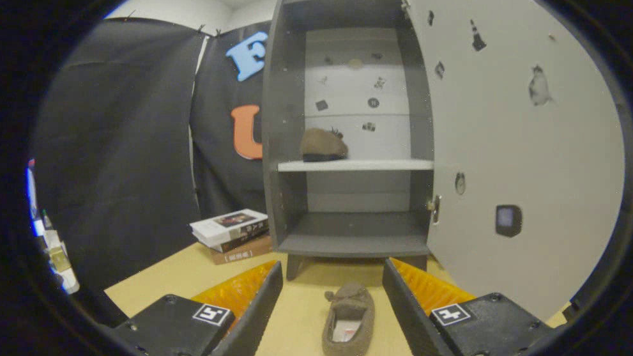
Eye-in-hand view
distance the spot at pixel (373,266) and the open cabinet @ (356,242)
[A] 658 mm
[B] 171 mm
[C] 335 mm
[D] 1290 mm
[B] 171 mm

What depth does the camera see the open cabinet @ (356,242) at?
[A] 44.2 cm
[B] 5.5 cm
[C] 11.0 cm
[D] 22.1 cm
[A] 44.2 cm

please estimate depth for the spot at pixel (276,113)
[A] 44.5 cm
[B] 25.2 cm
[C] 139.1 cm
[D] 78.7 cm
[A] 44.5 cm

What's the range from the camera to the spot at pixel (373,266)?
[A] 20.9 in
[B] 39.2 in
[A] 20.9 in

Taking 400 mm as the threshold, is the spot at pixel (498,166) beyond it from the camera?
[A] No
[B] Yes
[A] No

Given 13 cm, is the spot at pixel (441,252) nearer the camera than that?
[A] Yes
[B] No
[B] No

